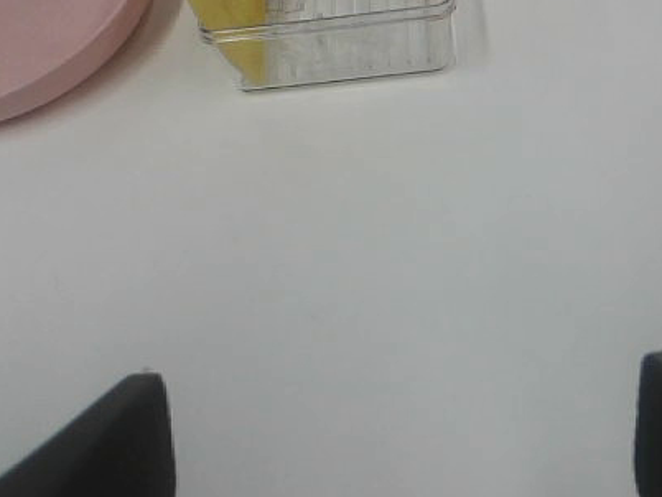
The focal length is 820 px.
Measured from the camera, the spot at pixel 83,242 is 16.4 in away.
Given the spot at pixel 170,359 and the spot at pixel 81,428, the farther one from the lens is the spot at pixel 170,359.
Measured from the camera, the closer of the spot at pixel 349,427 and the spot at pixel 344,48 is the spot at pixel 349,427.
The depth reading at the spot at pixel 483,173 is 15.4 in.
